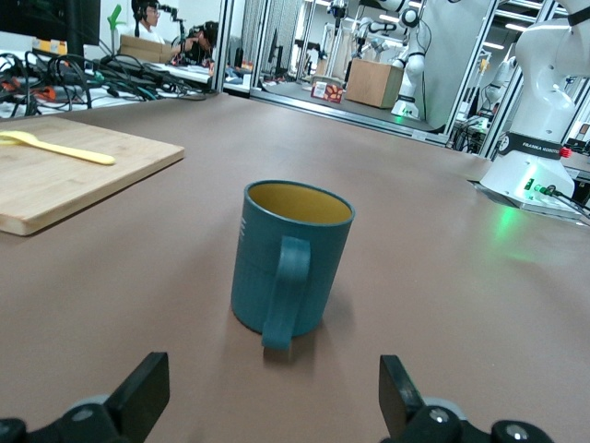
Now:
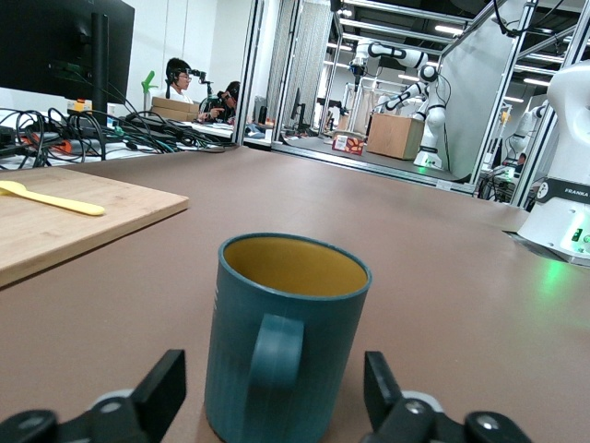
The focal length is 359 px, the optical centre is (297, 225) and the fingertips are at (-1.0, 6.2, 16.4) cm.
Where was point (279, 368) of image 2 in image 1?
[297, 269]
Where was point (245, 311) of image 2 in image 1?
[268, 234]
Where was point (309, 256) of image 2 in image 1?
[308, 197]
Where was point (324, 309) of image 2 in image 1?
[323, 233]
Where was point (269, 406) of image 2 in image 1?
[289, 295]
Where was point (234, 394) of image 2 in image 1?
[258, 293]
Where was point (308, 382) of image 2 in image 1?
[310, 283]
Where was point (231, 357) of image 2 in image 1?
[257, 268]
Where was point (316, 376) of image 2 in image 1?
[316, 279]
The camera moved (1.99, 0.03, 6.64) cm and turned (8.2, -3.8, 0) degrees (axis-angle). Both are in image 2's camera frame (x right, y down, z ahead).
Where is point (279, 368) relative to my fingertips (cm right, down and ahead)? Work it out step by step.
In image 1: (297, 269)
Lens distortion: small
Corrected for the turn = (297, 269) rotated by (-8.2, 3.8, 0) degrees = (321, 323)
Disparity in y = 323 - 368 = -45 px
Pixels from centre = 323 - 225 = 98 px
Depth = (focal length × move down - pixels from centre × move ahead) / disparity = (359 × 0.03 - 98 × 6.64) / (-45) = (10.77 - 650.72) / (-45) = -639.95 / (-45) = 14.2 cm
Right of the camera = (x - centre x) × depth / focal length = (279 - 297) × 14.2 / 359 = -0.7 cm
Down from the camera = (y - centre y) × depth / focal length = (368 - 225) × 14.2 / 359 = 5.7 cm
Offset = (right, down, depth) - fingertips = (-0.7, 5.7, 14.2) - (-1.0, 6.2, 16.4) = (0.3, -0.5, -2.2) cm
Between the fingers? yes
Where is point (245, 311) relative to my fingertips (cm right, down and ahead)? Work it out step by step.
In image 1: (268, 234)
Lens distortion: small
Corrected for the turn = (268, 234) rotated by (-8.2, 3.8, 0) degrees = (292, 286)
Disparity in x = 292 - 245 = 47 px
Pixels from centre = 292 - 297 = -5 px
Depth = (focal length × move right - pixels from centre × move ahead) / disparity = (359 × 1.99 - (-5) × 6.64) / 47 = (714.41 - (-33.2)) / 47 = 747.61 / 47 = 15.9 cm
Right of the camera = (x - centre x) × depth / focal length = (245 - 297) × 15.9 / 359 = -2.3 cm
Down from the camera = (y - centre y) × depth / focal length = (311 - 225) × 15.9 / 359 = 3.8 cm
Offset = (right, down, depth) - fingertips = (-2.3, 3.8, 15.9) - (-1.0, 6.2, 16.4) = (-1.3, -2.4, -0.5) cm
Between the fingers? no
